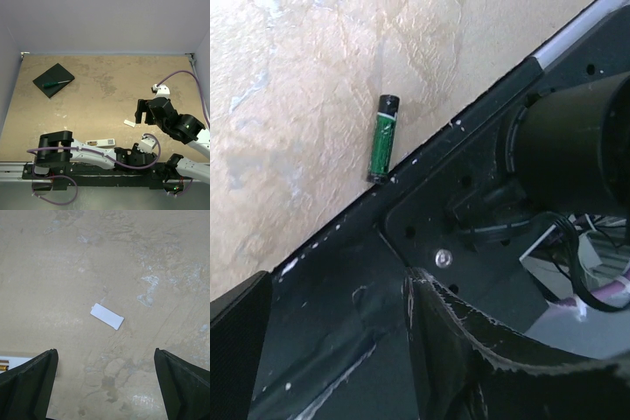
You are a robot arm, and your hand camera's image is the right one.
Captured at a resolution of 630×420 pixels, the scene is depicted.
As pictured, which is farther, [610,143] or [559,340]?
[559,340]

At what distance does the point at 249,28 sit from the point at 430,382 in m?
0.159

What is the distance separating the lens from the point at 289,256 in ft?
0.573

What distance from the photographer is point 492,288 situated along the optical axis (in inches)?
8.43

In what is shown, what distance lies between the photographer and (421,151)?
19.8cm

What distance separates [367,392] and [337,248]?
0.076 meters

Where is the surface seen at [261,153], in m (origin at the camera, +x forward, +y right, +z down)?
(0.164, -0.072, -0.026)

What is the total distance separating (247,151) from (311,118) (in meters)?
0.034

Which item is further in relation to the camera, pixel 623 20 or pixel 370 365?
pixel 623 20

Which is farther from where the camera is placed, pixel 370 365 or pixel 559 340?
pixel 559 340

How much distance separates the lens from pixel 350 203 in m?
0.186

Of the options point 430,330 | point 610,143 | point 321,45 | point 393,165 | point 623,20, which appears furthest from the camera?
point 623,20

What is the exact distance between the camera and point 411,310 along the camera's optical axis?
0.131 metres

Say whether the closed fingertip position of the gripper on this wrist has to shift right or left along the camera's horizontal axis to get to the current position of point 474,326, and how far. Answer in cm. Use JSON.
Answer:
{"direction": "right", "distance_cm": 4.4}

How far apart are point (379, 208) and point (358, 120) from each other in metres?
0.045

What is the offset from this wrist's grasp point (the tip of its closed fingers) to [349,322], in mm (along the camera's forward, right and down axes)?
(40, -5, 31)

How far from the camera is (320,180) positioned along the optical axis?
177 mm

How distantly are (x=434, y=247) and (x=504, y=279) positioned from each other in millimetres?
49

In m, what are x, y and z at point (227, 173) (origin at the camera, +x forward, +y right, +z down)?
(0.158, -0.086, -0.016)

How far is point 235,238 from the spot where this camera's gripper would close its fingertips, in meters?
0.058

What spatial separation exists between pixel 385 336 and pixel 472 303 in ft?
0.166

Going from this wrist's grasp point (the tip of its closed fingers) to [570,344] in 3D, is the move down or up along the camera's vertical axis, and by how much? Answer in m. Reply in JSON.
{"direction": "down", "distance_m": 0.057}

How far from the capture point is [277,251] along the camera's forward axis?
0.560 feet

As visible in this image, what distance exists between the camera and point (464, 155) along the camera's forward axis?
196mm

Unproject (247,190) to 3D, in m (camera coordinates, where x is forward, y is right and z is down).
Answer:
(0.162, -0.079, -0.009)

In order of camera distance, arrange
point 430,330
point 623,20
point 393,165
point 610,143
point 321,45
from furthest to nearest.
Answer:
point 623,20 > point 393,165 > point 321,45 > point 610,143 > point 430,330

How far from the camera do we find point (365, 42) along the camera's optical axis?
18.1cm
